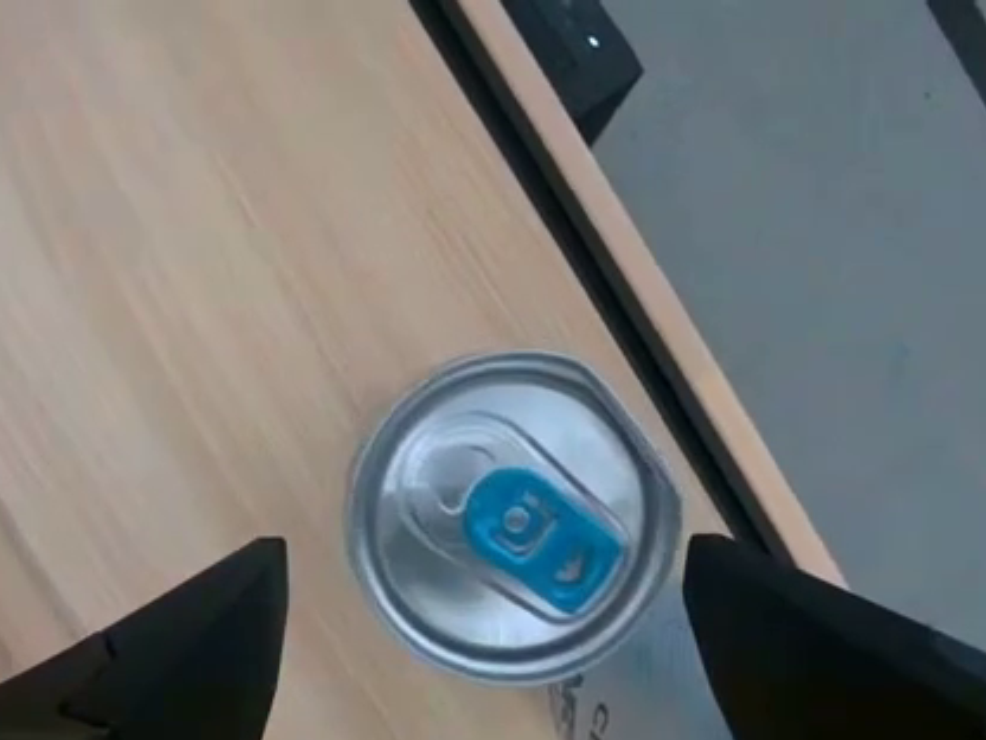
<question>how far is the hand from the can at (498, 515) at the finger tips
A rough figure will do.</question>
<answer>about 1 cm</answer>
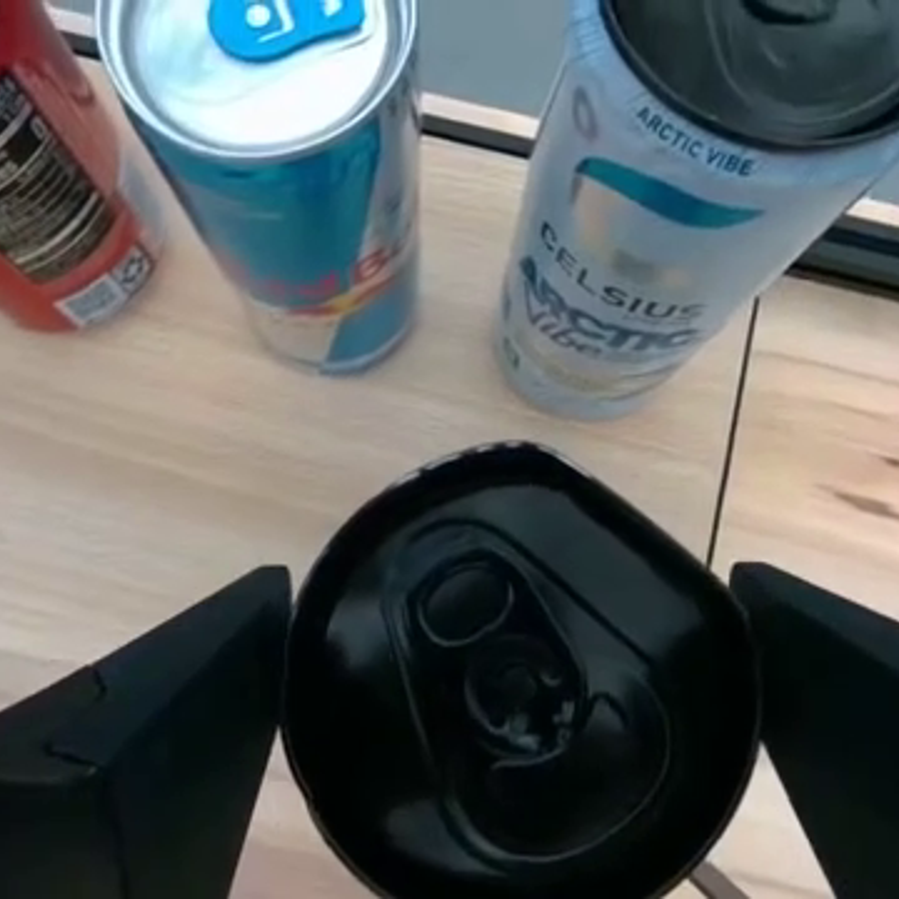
<question>how far is the hand from the black-topped can at (513, 660) at the finger tips
A rough figure will do.</question>
<answer>about 2 cm</answer>
